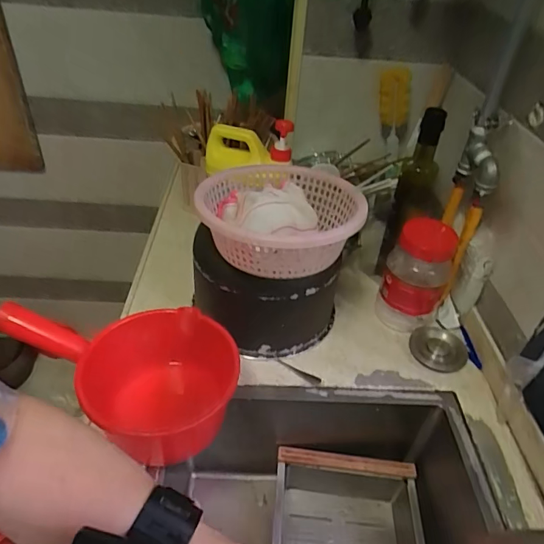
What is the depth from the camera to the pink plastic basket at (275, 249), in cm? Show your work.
Opposite edges: (194, 206), (368, 206)
True size across the line of sight ≈ 21.7 cm
Apparent size = 368 - 194 = 174 px
Focal length ≈ 440 px
Distance from the camera = focal length * true size / apparent size = 440 * 21.7 / 174 = 54.9 cm
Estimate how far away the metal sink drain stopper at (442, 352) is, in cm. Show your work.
Opposite edges: (409, 349), (467, 349)
True size across the line of sight ≈ 8.6 cm
Apparent size = 467 - 409 = 58 px
Distance from the camera = focal length * true size / apparent size = 440 * 8.6 / 58 = 65.2 cm
